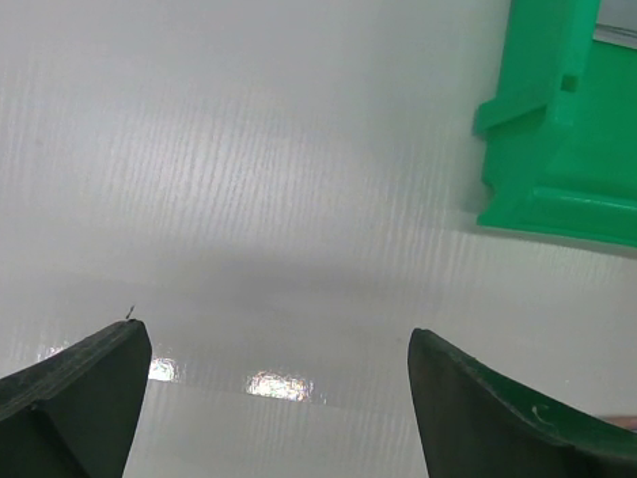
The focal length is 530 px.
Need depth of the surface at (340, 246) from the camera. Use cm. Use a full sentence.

The surface at (340, 246) is at a depth of 28.2 centimeters.

